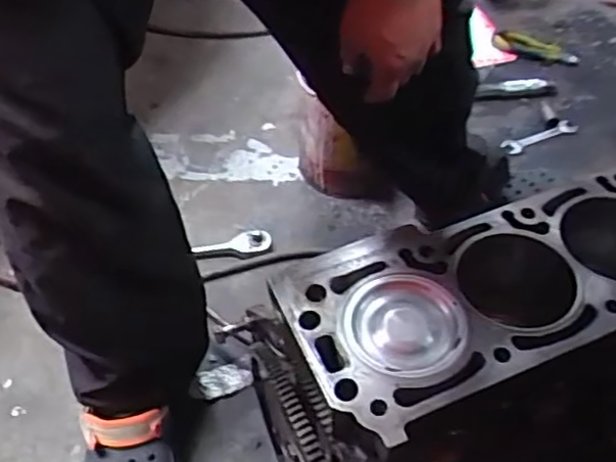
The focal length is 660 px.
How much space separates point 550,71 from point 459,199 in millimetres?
487

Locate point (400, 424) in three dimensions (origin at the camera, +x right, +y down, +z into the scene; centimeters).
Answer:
(5.8, 12.0, 40.8)

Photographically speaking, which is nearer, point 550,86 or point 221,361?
point 221,361

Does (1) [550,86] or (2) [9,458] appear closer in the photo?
(2) [9,458]

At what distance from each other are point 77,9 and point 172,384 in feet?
1.580

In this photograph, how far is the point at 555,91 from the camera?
1270mm

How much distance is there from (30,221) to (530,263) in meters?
0.423

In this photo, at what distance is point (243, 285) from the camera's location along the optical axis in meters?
1.017

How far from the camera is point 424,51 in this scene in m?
0.605

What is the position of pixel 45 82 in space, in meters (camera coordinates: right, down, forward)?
(-0.191, -0.108, 0.480)

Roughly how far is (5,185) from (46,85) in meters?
0.135

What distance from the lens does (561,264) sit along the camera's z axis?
494mm

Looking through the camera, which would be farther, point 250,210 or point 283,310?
point 250,210

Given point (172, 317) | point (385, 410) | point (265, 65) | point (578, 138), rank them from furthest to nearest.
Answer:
1. point (265, 65)
2. point (578, 138)
3. point (172, 317)
4. point (385, 410)

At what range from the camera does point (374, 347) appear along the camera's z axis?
0.456 meters

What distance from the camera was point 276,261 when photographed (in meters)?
1.021

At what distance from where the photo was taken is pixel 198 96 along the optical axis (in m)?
1.324

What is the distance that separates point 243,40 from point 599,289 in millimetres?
1073

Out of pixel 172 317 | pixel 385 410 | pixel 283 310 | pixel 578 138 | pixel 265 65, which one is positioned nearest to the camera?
pixel 385 410

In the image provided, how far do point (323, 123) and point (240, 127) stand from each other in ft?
0.993

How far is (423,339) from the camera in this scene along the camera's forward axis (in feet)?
1.506

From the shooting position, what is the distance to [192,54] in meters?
1.394

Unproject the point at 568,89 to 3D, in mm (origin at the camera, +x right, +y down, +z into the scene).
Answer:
(505, -274, 1277)
